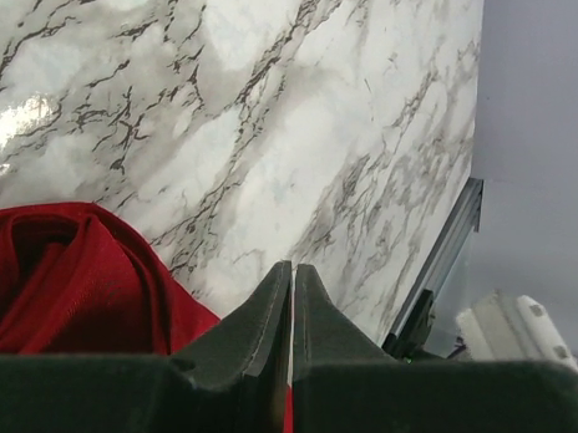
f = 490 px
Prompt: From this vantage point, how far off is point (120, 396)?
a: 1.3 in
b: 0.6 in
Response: a

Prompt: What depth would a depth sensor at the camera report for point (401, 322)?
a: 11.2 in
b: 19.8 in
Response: b

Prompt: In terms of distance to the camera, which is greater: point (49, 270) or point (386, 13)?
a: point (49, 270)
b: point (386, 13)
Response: b

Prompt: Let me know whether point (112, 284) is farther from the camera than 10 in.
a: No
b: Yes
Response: a

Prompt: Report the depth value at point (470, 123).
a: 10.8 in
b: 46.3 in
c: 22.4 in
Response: c

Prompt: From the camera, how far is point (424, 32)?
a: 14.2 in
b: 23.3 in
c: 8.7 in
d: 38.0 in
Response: a

